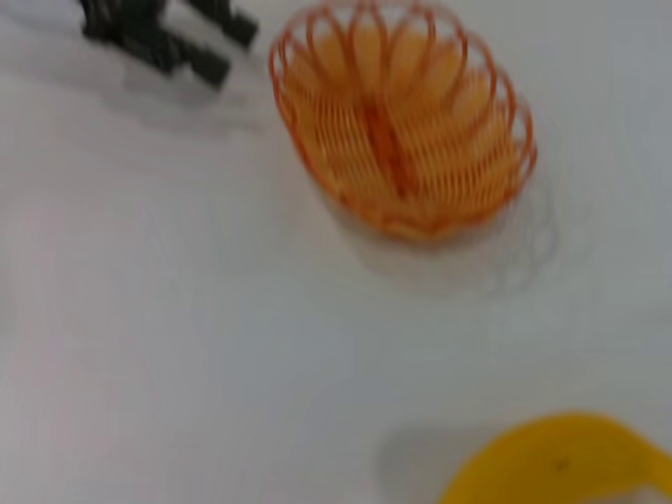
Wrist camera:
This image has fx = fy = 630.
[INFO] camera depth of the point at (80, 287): 12.1 inches.
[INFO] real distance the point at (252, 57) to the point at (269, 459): 10.2 inches.
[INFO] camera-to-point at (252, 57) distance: 16.3 inches.
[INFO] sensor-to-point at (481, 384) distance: 11.5 inches.
